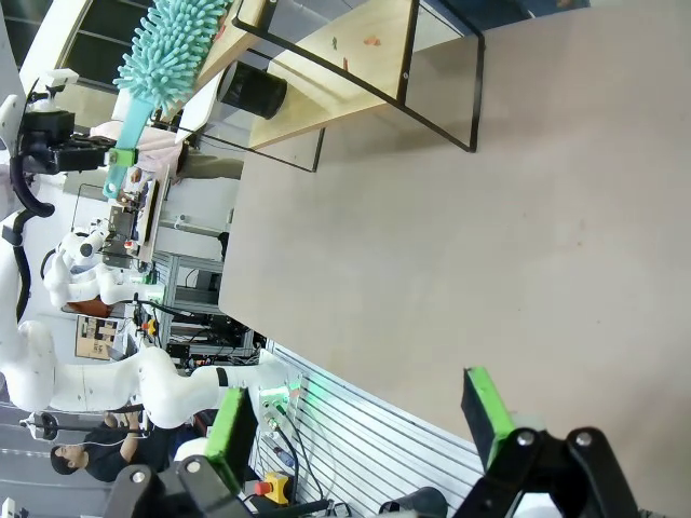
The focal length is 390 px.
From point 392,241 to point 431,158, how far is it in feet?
0.471

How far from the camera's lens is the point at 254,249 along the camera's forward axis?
985 mm

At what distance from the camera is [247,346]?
263.1 centimetres

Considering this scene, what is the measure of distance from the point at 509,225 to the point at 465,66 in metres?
0.272

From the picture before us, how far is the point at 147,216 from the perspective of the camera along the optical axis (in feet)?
6.995

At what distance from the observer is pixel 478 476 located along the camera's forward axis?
564mm

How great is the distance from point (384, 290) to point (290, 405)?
0.538 m

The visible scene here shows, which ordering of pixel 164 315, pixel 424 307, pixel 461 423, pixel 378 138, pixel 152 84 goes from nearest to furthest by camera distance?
pixel 152 84 → pixel 461 423 → pixel 424 307 → pixel 378 138 → pixel 164 315

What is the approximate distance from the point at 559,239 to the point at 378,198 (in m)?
0.326

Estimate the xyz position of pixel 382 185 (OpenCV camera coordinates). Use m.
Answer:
(0.061, -0.138, 0.645)

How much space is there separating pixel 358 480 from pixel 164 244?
2.930 m

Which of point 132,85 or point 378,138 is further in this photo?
point 378,138

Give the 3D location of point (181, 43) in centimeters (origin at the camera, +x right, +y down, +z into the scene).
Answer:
(-20.0, -27.1, 38.8)

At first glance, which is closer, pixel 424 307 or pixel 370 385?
pixel 424 307

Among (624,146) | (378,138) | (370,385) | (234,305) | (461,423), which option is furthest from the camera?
(234,305)

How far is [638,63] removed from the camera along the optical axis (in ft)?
1.052

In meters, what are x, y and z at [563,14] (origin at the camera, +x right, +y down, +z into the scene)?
(0.303, -0.353, 0.401)

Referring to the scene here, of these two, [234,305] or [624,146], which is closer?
[624,146]

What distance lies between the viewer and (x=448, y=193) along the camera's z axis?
534mm

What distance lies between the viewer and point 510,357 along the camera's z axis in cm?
42.6

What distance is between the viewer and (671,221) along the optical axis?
29.5 centimetres

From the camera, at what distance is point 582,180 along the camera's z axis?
38.1 centimetres

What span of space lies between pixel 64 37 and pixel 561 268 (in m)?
5.750
